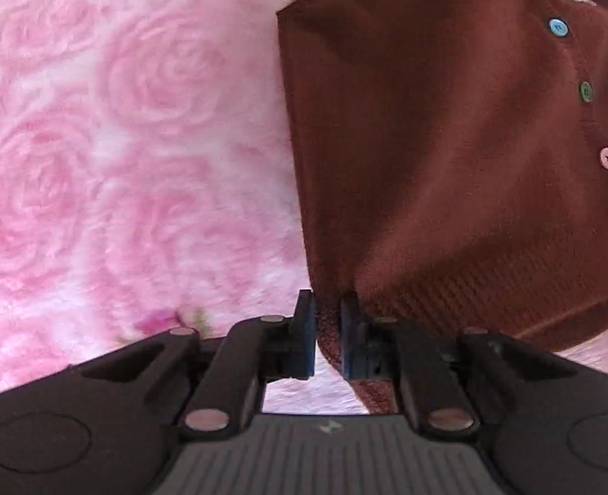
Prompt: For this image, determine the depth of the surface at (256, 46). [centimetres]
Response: 24.7

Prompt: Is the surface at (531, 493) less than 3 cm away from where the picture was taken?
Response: no

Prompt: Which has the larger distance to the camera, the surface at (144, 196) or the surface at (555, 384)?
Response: surface at (144, 196)

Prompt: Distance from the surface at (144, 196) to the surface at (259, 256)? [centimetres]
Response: 6.9

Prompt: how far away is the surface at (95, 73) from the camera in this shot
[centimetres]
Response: 22.6

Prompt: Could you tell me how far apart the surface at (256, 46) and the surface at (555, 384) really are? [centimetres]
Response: 25.2

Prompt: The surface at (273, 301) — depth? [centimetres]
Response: 19.6

